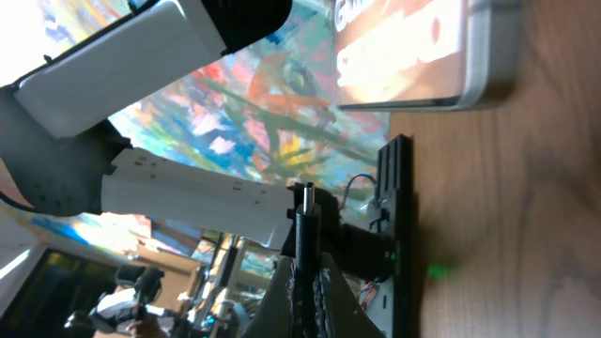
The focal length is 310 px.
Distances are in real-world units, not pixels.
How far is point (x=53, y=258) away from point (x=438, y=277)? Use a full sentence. The segment joining point (x=53, y=258) and point (x=438, y=277) has a length of 5019 mm.
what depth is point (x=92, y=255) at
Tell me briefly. Measured from the camera, point (x=92, y=255) is 3742 mm away.
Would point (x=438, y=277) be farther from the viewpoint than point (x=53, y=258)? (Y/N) N
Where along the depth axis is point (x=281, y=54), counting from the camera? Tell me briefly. The image puts point (x=281, y=54) at a depth of 874 mm.
